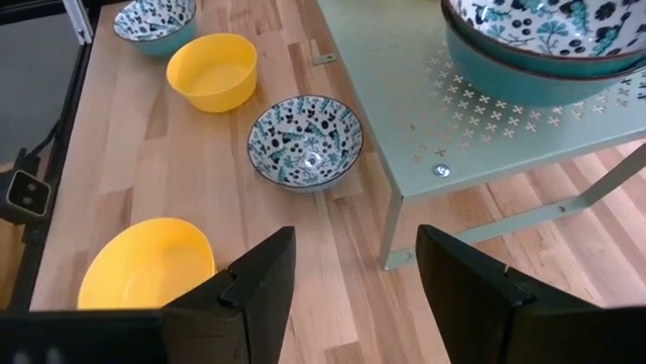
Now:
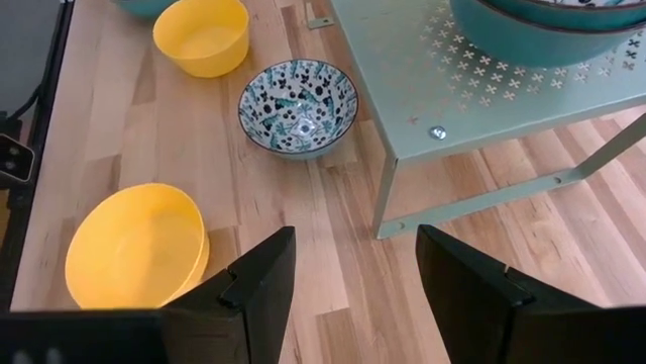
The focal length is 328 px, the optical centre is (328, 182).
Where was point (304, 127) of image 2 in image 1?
[311, 160]
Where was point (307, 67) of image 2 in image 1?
[313, 102]
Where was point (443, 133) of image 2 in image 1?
[447, 171]
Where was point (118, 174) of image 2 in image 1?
[131, 206]
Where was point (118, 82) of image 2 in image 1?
[132, 118]
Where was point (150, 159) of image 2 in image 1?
[162, 192]
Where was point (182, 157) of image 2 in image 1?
[192, 190]
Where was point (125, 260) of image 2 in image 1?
[136, 294]
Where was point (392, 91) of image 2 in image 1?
[396, 130]
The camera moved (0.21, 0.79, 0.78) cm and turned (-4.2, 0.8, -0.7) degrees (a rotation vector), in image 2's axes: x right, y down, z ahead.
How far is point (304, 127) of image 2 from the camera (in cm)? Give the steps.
In image 1: (311, 160)
Lens distortion: small
With the camera's turn undone = (311, 160) rotated by (4.2, -0.8, 0.7) degrees = (307, 135)
Disparity in y = 135 − 127 = 8 px, too small to triangulate
Depth ≈ 36.9 cm
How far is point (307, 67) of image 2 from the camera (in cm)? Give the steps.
In image 1: (313, 102)
Lens distortion: small
With the camera's turn undone = (313, 102) rotated by (4.2, -0.8, 0.7) degrees = (309, 76)
Disparity in y = 76 − 67 = 9 px, too small to triangulate
Depth ≈ 35.7 cm
